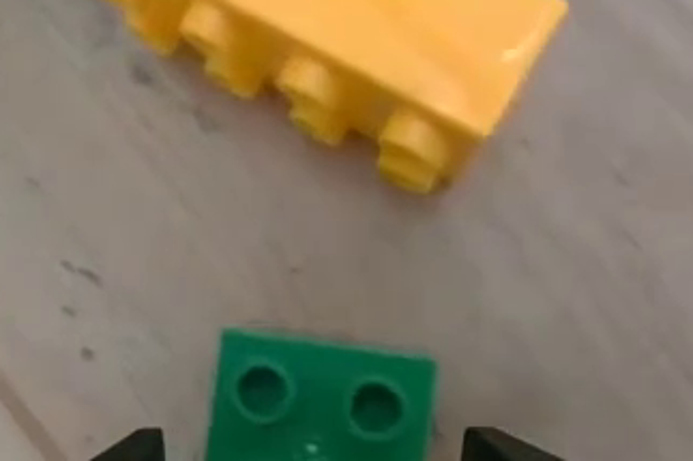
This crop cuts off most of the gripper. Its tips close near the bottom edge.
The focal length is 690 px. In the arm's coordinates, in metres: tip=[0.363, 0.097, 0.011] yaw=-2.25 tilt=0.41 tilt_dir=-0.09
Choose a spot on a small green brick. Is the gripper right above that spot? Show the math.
Small green brick: at (320, 427)
Spot straight below the gripper: (313, 453)
Offset right in the image ≈ 0.003 m
Offset up in the image ≈ 0.005 m
Image right, in the arm's axes = (cos(yaw), sin(yaw)) = (cos(-2.25), sin(-2.25)) = (-0.628, -0.778)
Image up, in the arm's axes = (-sin(yaw), cos(yaw)) = (0.778, -0.628)
Move = offset right × image right + offset up × image up = 0.003 × (-0.628, -0.778) + 0.005 × (0.778, -0.628) = (0.002, -0.005) m
Goal = tip + move = (0.363, 0.097) + (0.002, -0.005) = (0.365, 0.092) m
Length of the move = √(0.002² + (-0.005)²) = 0.005 m
Lined up (within 0.02 m)? 0.005 < 0.02, so yes
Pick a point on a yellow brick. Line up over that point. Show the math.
Yellow brick: at (393, 33)
Spot straight below the gripper: (313, 453)
Offset right in the image ≈ 0.013 m
Offset up in the image ≈ 0.057 m
Image right, in the arm's axes = (cos(yaw), sin(yaw)) = (cos(-2.25), sin(-2.25)) = (-0.628, -0.778)
Image up, in the arm's axes = (-sin(yaw), cos(yaw)) = (0.778, -0.628)
Move = offset right × image right + offset up × image up = 0.013 × (-0.628, -0.778) + 0.057 × (0.778, -0.628) = (0.036, -0.046) m
Goal = tip + move = (0.363, 0.097) + (0.036, -0.046) = (0.399, 0.051) m
Length of the move = √(0.036² + (-0.046)²) = 0.058 m
Lined up before the move (within 0.02 m)? 0.058 ≥ 0.02, so no
